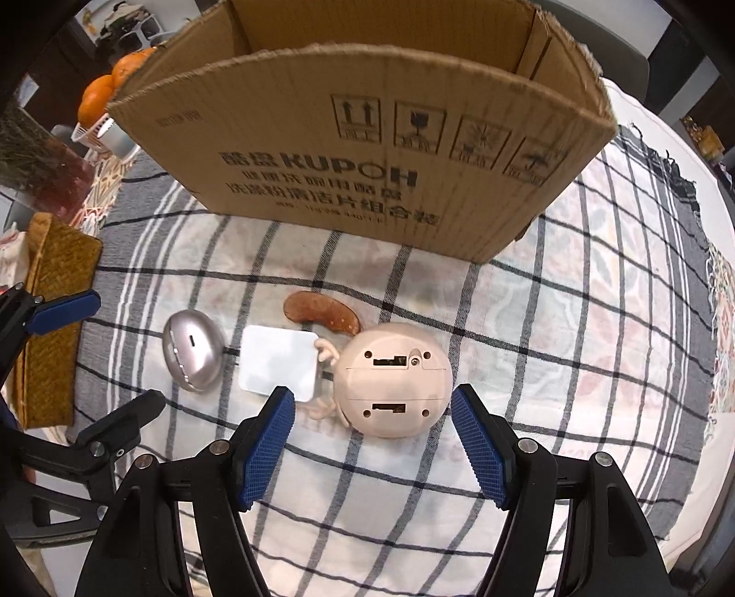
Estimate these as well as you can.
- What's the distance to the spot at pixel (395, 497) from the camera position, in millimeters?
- around 173 millimeters
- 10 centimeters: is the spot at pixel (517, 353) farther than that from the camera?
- yes
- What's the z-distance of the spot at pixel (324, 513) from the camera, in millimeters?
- around 173 millimeters
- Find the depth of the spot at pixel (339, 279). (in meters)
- around 0.198 meters
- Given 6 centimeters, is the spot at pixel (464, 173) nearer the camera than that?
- no
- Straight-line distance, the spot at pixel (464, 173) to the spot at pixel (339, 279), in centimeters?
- around 12.1 centimeters
